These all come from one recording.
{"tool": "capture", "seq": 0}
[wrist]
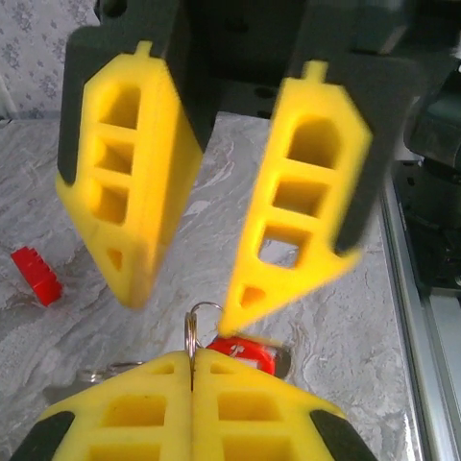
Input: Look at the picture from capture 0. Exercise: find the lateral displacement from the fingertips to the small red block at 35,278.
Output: Left 15.0 centimeters.
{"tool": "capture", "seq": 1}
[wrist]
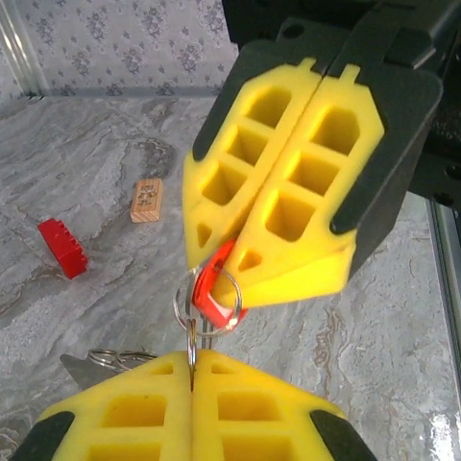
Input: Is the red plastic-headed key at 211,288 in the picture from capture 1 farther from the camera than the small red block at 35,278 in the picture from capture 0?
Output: Nope.
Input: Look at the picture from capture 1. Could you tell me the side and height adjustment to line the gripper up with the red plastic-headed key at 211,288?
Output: Right 0.6 centimeters, up 1.6 centimeters.
